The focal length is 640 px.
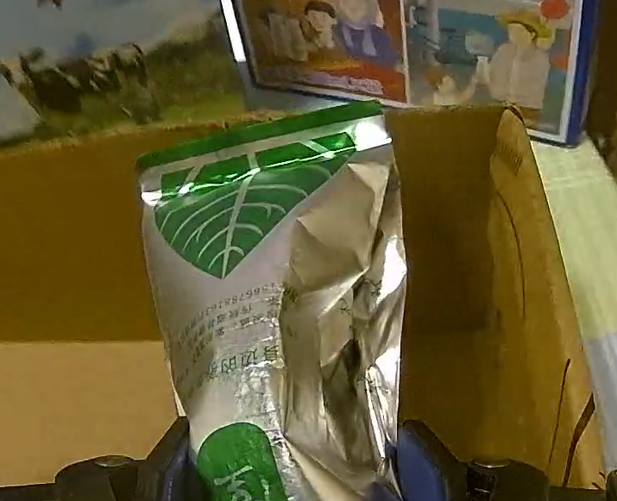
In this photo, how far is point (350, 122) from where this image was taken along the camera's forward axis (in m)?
0.163

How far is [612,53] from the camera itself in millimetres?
419

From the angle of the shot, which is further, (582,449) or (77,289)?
(77,289)

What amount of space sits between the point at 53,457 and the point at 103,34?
0.220 meters

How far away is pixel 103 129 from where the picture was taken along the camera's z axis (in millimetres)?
368

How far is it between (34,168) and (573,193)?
275 millimetres

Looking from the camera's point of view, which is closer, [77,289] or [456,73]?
[77,289]

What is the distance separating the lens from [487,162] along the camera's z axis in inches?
8.20

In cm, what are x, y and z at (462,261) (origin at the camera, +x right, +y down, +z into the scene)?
(6.1, 0.4, 24.9)

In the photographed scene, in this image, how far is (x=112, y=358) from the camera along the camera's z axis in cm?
31.0

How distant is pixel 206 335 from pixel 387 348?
0.125 feet

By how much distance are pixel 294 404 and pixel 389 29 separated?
288 mm

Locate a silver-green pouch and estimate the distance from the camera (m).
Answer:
[277, 287], 0.135 m

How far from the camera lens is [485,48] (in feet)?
1.114

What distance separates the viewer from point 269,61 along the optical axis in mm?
418

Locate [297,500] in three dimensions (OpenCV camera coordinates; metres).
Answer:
(-0.002, 0.047, 0.115)

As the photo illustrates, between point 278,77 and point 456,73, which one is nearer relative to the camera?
point 456,73

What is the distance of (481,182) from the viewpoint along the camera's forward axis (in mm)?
215
